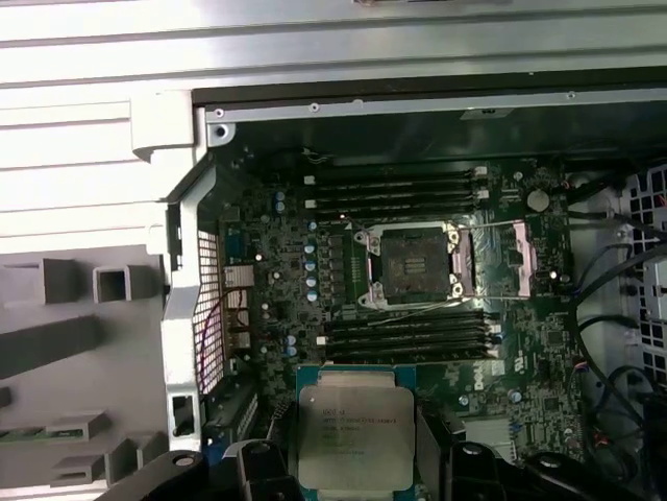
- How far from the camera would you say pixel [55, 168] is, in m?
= 0.380
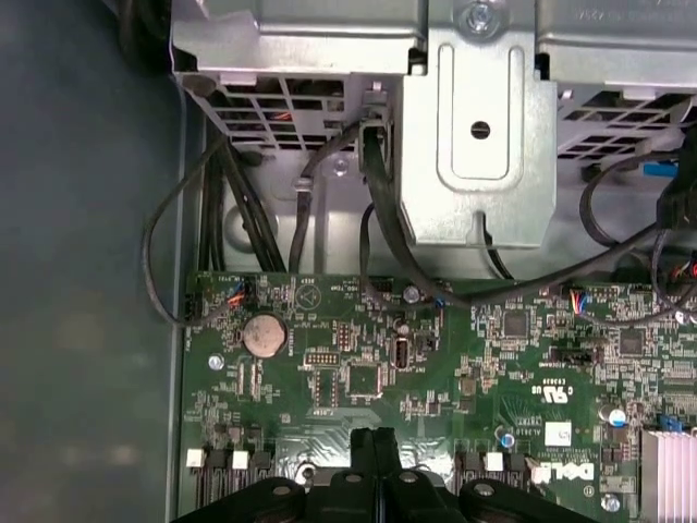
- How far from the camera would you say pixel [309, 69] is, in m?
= 0.136
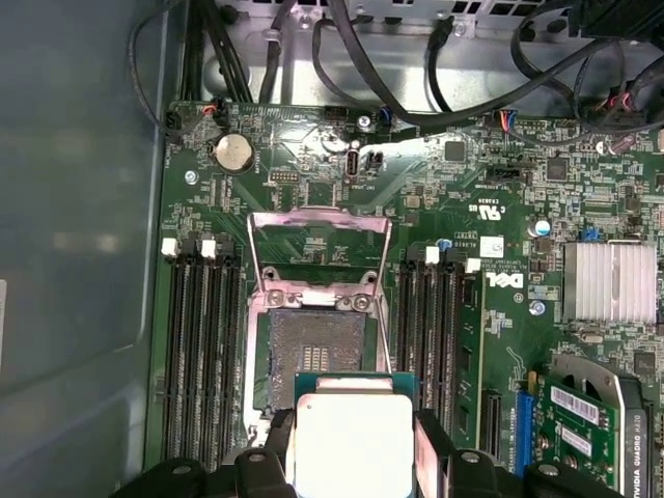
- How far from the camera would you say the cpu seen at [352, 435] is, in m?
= 0.149
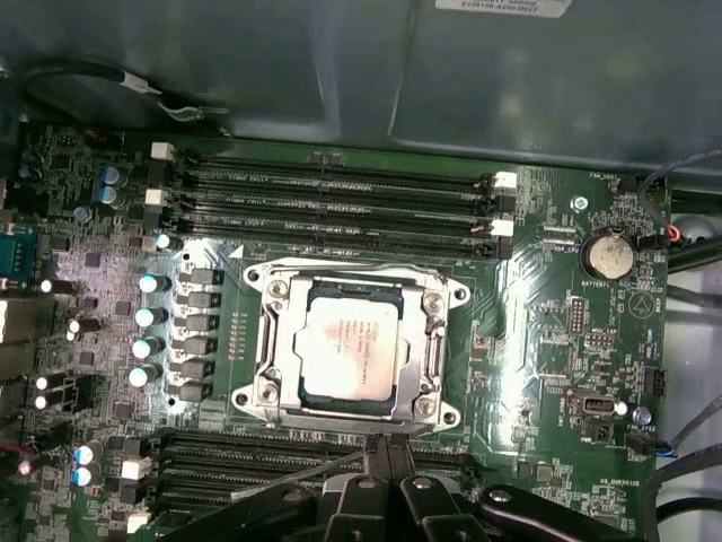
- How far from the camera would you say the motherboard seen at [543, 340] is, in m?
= 0.206
